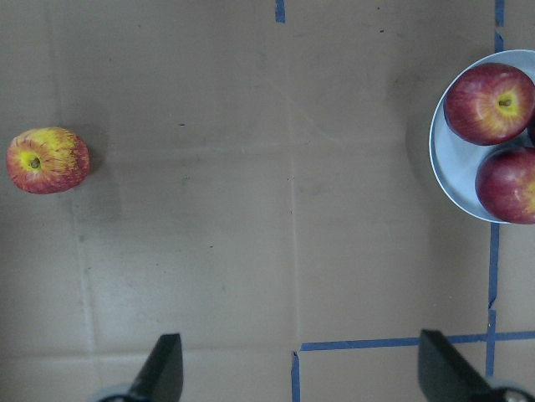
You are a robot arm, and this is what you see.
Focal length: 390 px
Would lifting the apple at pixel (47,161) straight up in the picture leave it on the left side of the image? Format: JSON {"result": "yes"}
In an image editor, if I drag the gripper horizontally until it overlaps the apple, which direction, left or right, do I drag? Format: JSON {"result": "left"}
